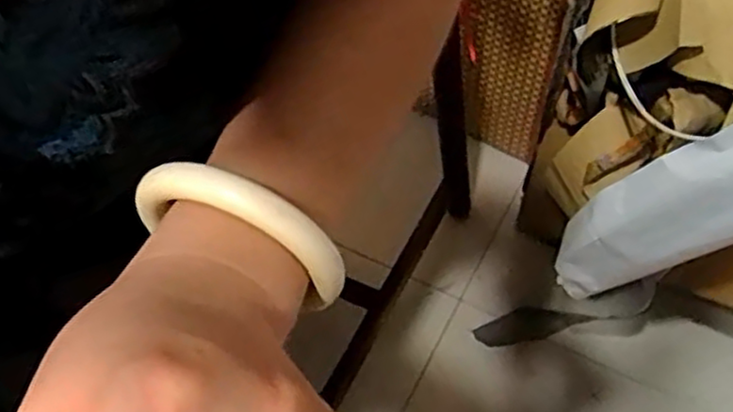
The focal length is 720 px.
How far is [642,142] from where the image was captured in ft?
2.38

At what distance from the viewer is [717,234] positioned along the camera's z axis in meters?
0.64

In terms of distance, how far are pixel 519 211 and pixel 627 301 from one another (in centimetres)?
20.8

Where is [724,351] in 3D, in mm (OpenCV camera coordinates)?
(495, 202, 968)

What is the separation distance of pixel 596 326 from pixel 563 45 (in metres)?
0.40

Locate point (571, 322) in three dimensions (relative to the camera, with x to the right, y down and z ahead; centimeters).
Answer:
(28.2, 16.0, 97.7)

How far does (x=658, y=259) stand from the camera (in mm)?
688

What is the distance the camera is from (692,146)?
2.128 ft

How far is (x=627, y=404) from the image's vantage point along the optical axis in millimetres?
941

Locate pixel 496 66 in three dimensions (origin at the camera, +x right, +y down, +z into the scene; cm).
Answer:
(19.6, -21.1, 107.9)

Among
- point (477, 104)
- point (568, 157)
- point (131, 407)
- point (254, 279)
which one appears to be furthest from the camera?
point (477, 104)

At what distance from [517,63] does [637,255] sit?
0.43m

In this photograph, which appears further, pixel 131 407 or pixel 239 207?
pixel 239 207

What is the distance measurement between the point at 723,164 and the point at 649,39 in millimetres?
142

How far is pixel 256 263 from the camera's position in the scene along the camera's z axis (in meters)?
0.23

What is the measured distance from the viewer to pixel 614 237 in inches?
27.82

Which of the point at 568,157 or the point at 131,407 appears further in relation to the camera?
the point at 568,157

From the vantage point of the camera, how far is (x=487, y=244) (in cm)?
106.7

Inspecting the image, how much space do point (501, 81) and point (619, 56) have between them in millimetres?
389

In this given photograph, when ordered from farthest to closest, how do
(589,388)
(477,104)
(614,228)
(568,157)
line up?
(477,104) > (589,388) > (568,157) > (614,228)

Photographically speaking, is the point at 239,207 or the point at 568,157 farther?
the point at 568,157

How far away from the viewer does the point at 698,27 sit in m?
0.67

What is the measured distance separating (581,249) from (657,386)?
327 millimetres
